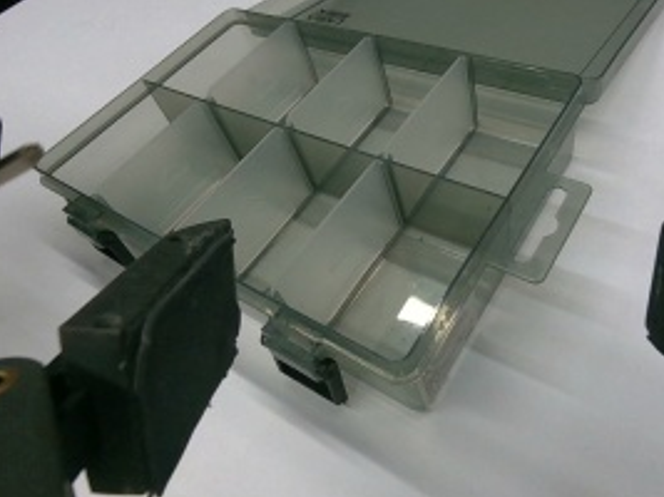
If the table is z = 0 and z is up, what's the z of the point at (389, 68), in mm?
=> 25
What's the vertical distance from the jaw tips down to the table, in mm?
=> 83
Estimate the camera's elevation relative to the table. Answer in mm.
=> 174
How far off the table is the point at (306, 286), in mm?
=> 26
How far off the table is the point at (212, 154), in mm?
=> 18
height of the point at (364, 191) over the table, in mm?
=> 37
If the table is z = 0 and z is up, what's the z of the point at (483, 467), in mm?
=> 0
